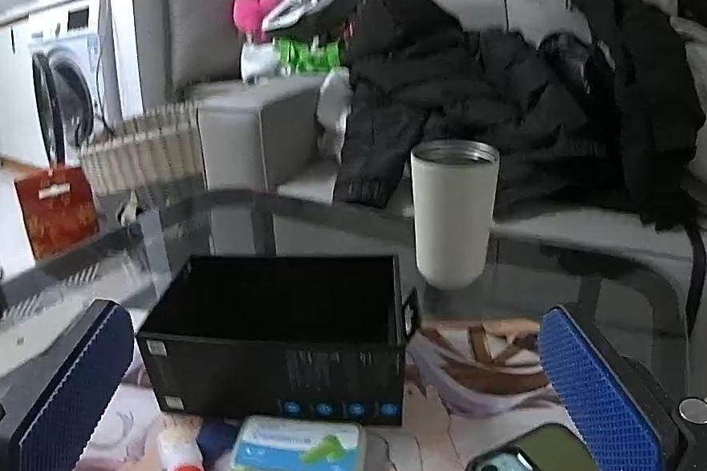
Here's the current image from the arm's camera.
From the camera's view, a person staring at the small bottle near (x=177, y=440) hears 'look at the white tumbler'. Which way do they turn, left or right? Right
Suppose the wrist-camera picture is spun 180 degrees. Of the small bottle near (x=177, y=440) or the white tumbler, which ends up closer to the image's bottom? The white tumbler
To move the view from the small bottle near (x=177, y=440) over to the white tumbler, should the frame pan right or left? Right
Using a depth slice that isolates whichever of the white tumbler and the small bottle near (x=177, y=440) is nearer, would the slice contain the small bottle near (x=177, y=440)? Yes
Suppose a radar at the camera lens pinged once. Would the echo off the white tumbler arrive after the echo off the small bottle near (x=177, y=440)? Yes
